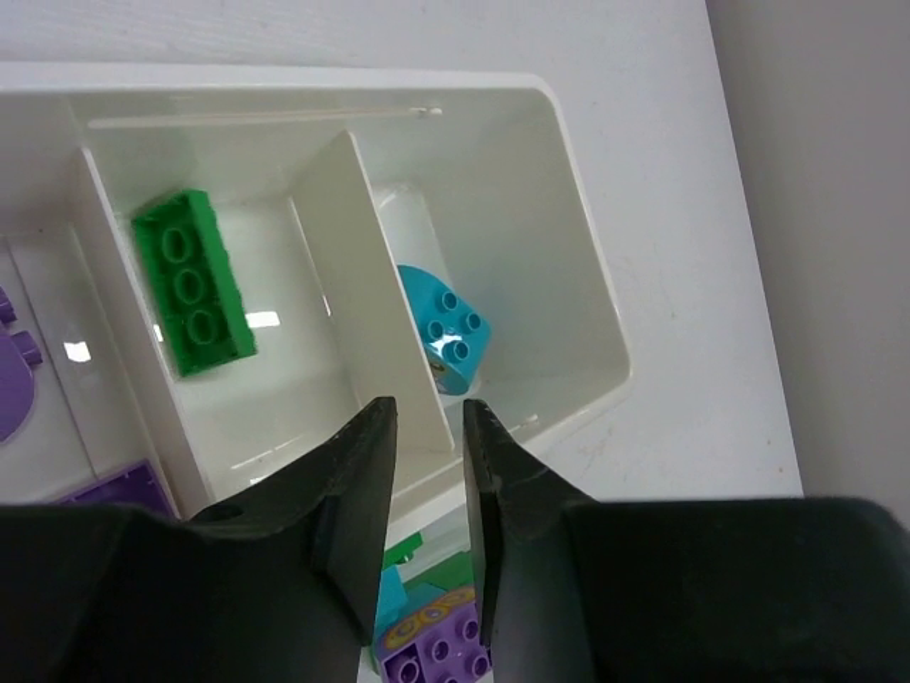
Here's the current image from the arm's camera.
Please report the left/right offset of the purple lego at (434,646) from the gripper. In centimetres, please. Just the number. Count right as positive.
-0.4
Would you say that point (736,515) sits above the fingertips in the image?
no
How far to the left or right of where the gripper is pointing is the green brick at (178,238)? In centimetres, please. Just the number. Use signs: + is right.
-9.7
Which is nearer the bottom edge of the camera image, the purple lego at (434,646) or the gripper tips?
the purple lego at (434,646)
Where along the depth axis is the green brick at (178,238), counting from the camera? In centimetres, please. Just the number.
20.4
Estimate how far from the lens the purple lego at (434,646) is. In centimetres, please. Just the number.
21.9
